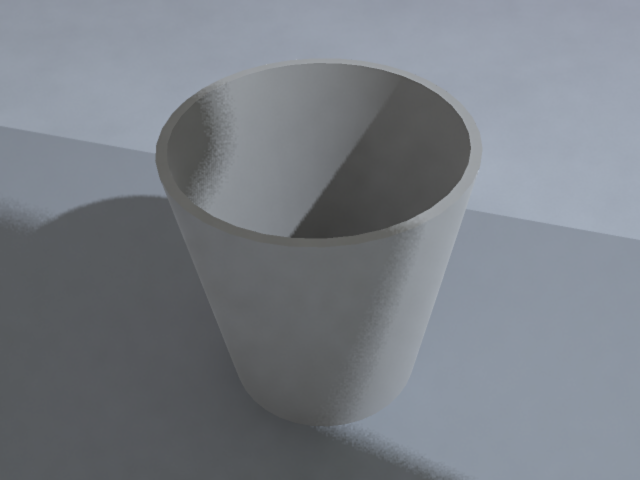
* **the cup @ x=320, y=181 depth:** 10.5in
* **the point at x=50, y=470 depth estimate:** 9.5in
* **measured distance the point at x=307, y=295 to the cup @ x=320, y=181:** 3.1in
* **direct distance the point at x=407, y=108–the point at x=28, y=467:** 6.2in
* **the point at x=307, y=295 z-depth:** 7.7in
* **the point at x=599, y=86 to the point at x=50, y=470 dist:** 12.1in
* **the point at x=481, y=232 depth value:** 12.5in
